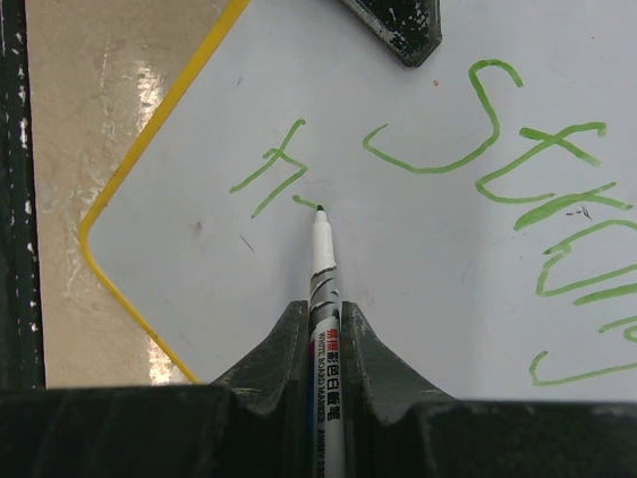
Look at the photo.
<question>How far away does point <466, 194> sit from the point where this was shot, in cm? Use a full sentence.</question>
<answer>Looking through the camera, point <466, 194> is about 15 centimetres away.</answer>
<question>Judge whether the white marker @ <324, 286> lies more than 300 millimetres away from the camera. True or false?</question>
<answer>False.</answer>
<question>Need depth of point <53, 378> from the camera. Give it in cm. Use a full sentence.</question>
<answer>Looking through the camera, point <53, 378> is about 27 centimetres away.</answer>
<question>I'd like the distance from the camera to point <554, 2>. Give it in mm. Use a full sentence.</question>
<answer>The range from the camera to point <554, 2> is 125 millimetres.</answer>
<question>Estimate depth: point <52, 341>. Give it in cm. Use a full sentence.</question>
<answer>Along the camera's viewing axis, point <52, 341> is 27 centimetres out.</answer>
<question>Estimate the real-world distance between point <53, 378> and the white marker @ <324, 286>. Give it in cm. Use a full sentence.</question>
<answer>The 3D distance between point <53, 378> and the white marker @ <324, 286> comes to 21 centimetres.</answer>
